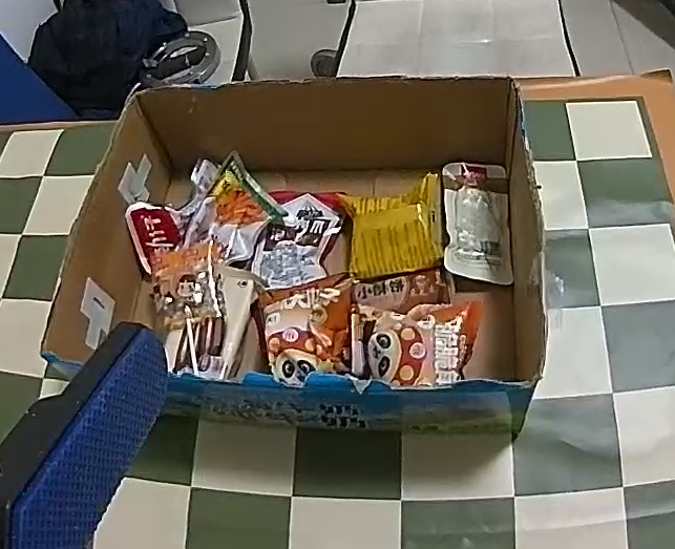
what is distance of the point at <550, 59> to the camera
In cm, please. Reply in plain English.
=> The camera sees the point at <550, 59> at a depth of 100.7 cm.
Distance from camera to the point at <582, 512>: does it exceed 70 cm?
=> No.
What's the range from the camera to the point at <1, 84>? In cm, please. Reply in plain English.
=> Looking through the camera, the point at <1, 84> is about 91.6 cm away.
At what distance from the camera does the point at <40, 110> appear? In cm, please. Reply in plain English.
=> From the viewpoint of this photo, the point at <40, 110> is 99.5 cm away.
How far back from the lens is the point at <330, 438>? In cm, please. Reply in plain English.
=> The picture puts the point at <330, 438> at a depth of 47.2 cm.
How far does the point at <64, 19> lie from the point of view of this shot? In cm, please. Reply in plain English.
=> The depth of the point at <64, 19> is 108.0 cm.
